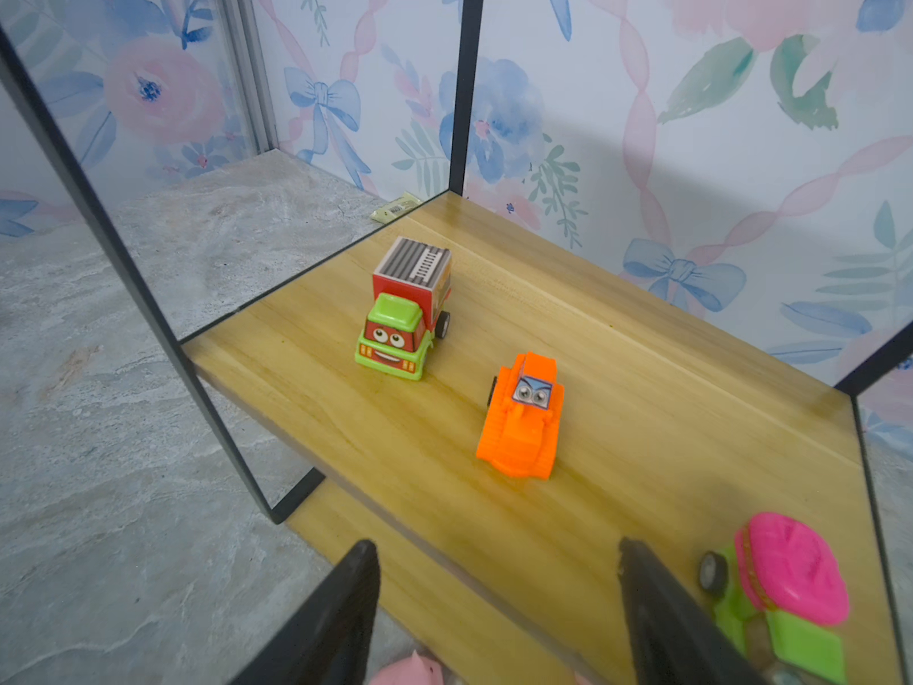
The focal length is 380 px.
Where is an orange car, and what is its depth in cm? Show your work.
Pixel: (518, 438)
Edges: (488, 407), (559, 423)
Size in the image = sqrt((559 - 488)^2 + (423 - 407)^2) = 73 px
Actual size: about 2.9 cm
Distance = focal length * actual size / size in the image = 380 * 2.9 / 73 = 15.1 cm
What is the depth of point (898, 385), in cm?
44.8
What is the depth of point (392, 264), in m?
0.164
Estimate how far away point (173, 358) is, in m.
0.156
